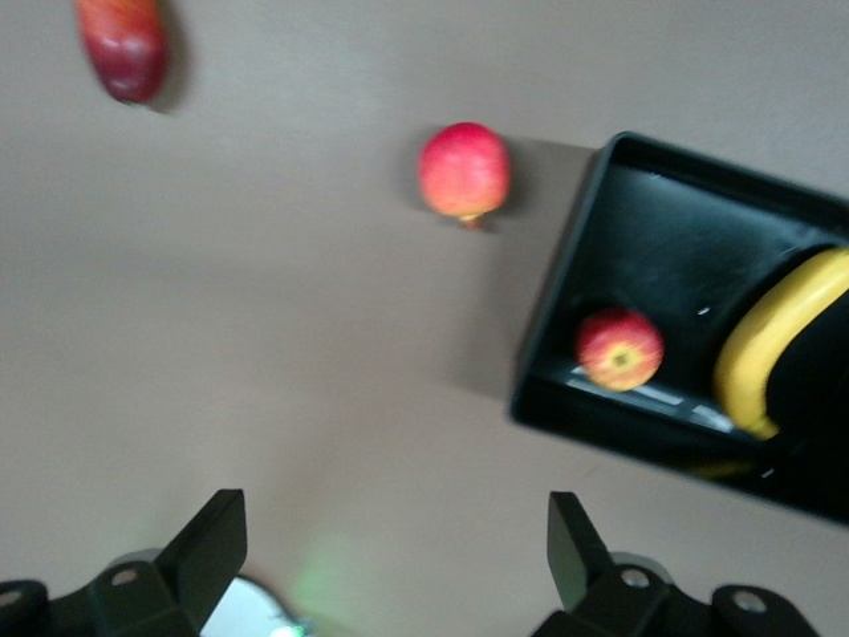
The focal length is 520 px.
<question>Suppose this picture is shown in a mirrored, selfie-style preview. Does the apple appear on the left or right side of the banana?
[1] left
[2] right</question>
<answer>[2] right</answer>
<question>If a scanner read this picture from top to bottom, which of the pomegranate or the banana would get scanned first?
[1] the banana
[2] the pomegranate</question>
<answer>[2] the pomegranate</answer>
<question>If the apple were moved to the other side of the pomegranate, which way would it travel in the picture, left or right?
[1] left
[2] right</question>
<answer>[1] left</answer>
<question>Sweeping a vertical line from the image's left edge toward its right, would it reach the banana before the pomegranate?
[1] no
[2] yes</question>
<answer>[1] no</answer>
